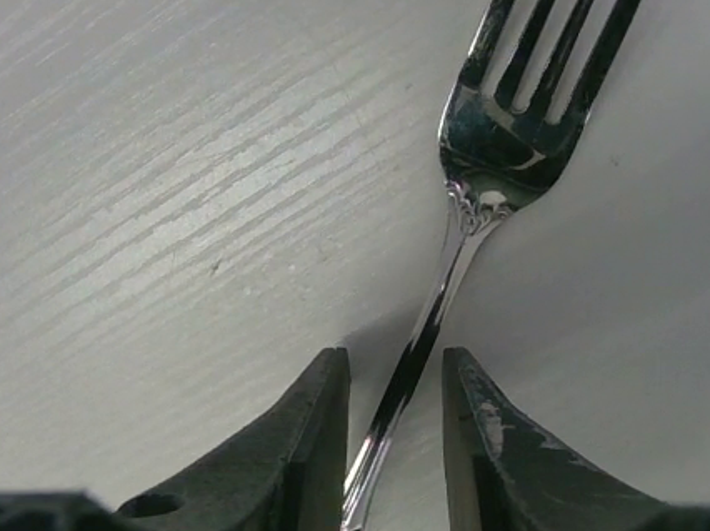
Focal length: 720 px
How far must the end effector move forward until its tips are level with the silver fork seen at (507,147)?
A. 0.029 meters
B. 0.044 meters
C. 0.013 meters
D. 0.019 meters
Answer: A
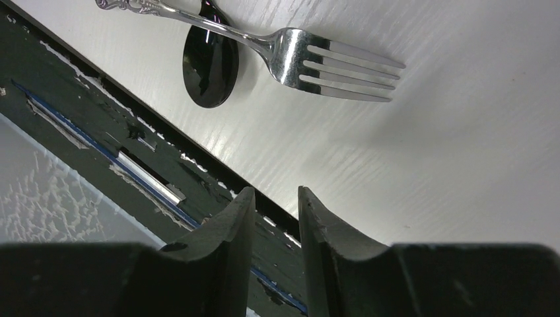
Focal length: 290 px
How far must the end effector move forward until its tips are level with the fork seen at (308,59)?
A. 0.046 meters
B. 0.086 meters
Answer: A
